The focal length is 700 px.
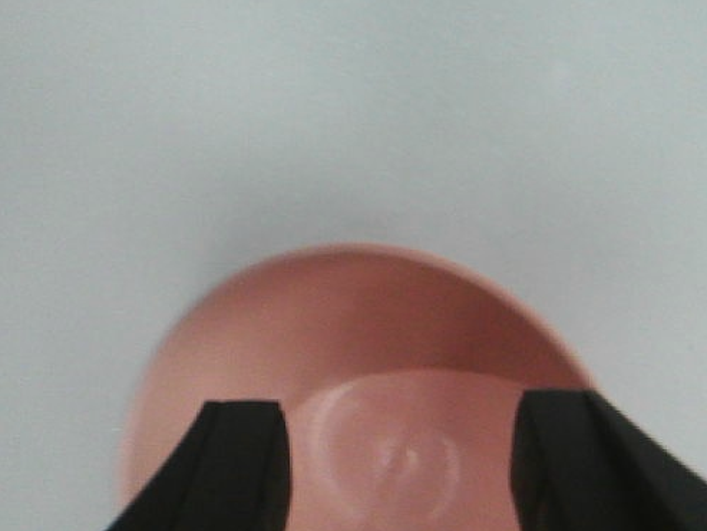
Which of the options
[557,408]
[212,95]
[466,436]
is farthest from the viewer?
[212,95]

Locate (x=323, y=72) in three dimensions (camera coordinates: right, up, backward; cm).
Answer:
(-1.0, 6.5, -23.8)

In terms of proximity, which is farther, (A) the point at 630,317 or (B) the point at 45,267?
(B) the point at 45,267

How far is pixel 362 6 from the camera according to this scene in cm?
23.8

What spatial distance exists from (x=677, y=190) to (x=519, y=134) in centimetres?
5.4

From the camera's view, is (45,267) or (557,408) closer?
(557,408)

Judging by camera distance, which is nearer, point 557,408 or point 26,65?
point 557,408

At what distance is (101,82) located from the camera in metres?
0.258

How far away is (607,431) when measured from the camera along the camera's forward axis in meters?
0.106

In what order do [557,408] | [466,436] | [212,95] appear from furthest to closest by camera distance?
[212,95], [466,436], [557,408]

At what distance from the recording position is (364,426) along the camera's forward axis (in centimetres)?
22.5

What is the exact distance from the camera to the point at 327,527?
22.3 cm

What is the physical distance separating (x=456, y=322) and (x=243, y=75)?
111 mm

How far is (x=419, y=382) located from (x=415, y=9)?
0.123 meters

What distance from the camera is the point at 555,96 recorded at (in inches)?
9.09

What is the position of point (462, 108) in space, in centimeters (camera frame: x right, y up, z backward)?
(3.6, 5.2, -23.3)

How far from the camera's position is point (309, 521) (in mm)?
222

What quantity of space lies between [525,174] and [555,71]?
3.6 centimetres

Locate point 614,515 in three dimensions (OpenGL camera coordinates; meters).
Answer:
(0.036, -0.034, -0.096)

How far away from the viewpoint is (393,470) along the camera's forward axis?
223mm

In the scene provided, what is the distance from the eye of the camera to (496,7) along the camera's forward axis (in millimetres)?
233

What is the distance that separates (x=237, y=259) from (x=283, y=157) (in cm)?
3.8

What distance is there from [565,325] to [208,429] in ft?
0.510
